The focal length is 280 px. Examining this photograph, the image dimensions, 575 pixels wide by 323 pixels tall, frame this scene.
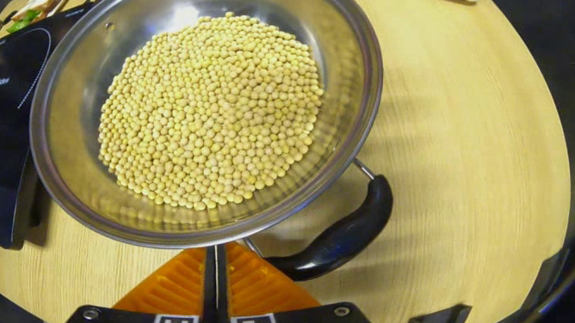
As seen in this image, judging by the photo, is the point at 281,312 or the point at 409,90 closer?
the point at 281,312

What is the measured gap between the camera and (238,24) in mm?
218

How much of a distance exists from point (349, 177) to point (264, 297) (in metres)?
0.140

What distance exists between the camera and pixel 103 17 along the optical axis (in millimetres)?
182

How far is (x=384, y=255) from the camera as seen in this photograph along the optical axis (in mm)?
198

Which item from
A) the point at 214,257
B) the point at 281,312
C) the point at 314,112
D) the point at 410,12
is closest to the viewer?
the point at 281,312

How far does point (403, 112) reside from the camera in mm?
233

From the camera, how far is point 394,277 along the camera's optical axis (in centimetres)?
19.2

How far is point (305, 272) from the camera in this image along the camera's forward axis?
14.5 centimetres

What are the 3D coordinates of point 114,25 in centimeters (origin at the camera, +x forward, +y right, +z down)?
(19.4, -14.8, -14.2)

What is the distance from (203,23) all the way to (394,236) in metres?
0.258

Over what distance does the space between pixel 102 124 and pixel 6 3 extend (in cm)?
83.5

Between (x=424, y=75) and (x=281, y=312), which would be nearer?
(x=281, y=312)

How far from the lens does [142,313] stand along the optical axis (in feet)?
0.221

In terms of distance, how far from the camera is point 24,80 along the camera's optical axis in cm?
20.3

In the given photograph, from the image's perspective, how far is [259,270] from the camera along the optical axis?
11.4 centimetres

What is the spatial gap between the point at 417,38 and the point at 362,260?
0.249 meters

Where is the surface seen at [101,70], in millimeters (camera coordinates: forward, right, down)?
(204, -164, -96)

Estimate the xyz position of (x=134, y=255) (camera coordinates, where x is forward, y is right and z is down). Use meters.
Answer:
(0.195, -0.118, 0.091)

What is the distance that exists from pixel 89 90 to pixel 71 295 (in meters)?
0.225

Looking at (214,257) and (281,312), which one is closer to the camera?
(281,312)

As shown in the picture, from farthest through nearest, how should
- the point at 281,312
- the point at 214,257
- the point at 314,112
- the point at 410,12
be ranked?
the point at 410,12 → the point at 314,112 → the point at 214,257 → the point at 281,312

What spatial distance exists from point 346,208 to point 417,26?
9.36 inches
